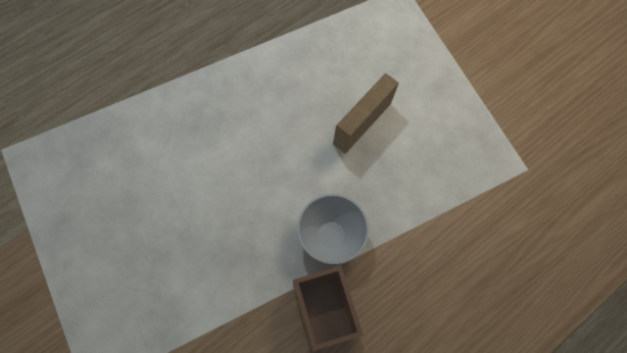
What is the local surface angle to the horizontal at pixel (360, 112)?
0°
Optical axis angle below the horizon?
71°
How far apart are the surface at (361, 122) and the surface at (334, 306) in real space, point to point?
0.24 metres
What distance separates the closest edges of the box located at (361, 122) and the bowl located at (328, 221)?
0.07 metres
